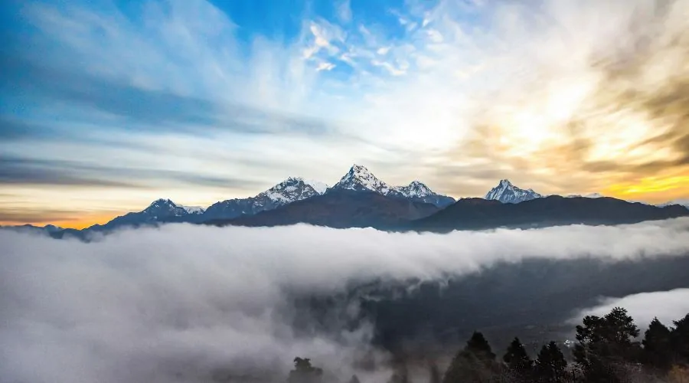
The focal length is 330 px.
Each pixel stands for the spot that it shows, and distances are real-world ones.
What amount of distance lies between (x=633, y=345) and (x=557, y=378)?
19010 mm

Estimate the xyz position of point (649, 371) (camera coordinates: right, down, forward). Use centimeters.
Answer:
(6265, 3702, 6762)

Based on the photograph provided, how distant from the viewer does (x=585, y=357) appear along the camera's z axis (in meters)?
73.8

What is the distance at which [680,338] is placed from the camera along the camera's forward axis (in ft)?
225

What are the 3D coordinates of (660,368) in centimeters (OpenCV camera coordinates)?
(6569, 3670, 6850)

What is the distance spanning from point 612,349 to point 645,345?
360 inches

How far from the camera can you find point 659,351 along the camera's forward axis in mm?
69562

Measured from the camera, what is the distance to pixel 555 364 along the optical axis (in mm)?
72062

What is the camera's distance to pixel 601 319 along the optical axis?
2918 inches

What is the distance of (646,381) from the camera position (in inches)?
2489

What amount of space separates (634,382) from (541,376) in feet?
57.0

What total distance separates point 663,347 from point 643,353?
3.82 m

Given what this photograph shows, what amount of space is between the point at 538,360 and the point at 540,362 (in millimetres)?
1841

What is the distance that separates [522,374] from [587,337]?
1806 cm

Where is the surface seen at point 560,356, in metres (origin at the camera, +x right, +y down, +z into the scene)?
(48.06, 36.66, 73.19)

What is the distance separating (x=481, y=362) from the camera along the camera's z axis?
3135 inches

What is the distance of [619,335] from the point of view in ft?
242

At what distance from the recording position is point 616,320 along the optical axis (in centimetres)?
7338
